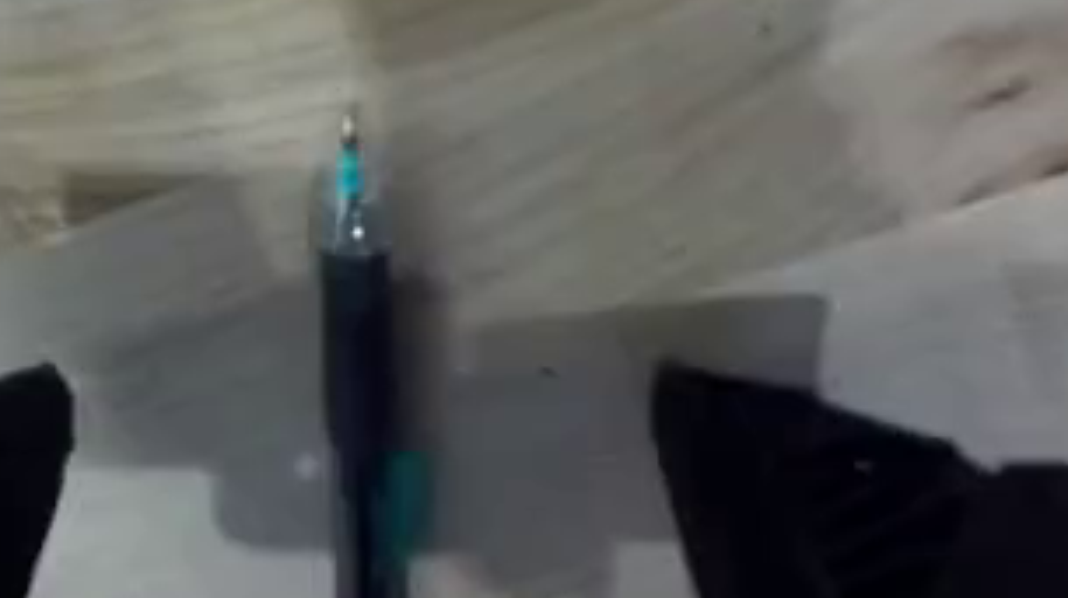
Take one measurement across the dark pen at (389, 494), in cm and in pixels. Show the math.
True span ≈ 1.4 cm
Edge pixels: (336, 498), (420, 493)
Span in pixels = √((420 - 336)² + (498 - 493)²) = 84 px
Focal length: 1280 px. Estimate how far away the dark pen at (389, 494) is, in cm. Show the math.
Depth = focal length × true span / span in pixels = 1280 × 1.4 / 84 = 21.3 cm
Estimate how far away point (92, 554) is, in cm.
22.9
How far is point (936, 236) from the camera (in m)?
0.195
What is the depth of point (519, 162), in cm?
19.6
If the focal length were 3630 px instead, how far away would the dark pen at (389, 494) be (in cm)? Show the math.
Depth = focal length × true span / span in pixels = 3630 × 1.4 / 84 = 60.5 cm
